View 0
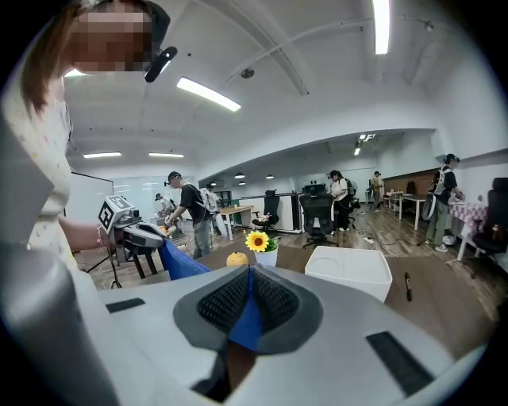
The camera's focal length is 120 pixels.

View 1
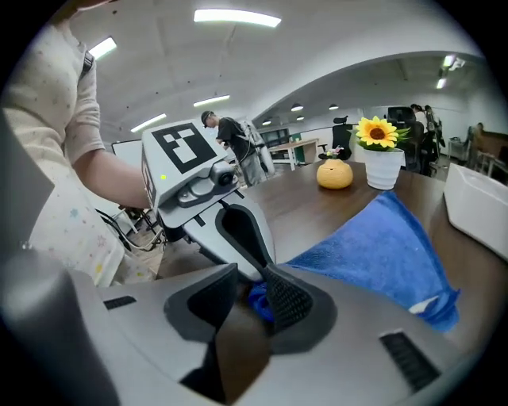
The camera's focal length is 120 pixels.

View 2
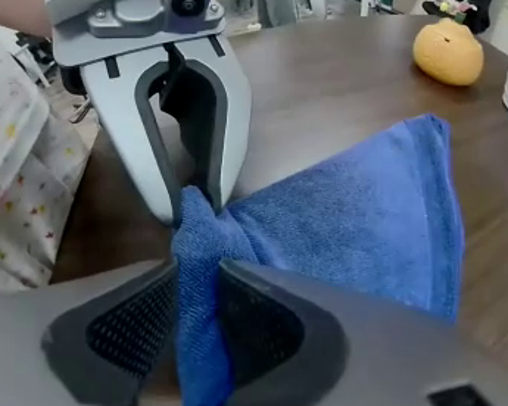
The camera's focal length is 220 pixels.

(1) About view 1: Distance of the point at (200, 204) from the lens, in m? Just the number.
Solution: 0.12
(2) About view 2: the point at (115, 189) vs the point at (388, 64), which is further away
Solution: point at (388, 64)
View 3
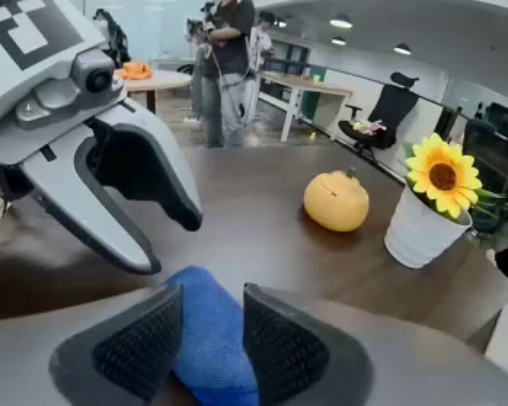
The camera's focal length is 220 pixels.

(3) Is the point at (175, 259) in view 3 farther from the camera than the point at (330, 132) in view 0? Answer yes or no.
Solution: no
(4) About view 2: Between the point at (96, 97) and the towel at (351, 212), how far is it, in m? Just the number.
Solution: 0.17
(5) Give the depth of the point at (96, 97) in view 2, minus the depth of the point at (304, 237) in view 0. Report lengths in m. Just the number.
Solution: -2.44
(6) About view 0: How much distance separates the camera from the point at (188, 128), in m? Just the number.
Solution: 3.26
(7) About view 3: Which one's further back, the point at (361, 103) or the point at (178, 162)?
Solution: point at (361, 103)
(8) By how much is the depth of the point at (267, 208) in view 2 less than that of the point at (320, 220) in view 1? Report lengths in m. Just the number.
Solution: 0.05
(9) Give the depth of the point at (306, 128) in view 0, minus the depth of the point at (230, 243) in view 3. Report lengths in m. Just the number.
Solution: 1.97
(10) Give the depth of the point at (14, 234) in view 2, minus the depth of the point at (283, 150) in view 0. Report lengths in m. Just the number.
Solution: -2.68
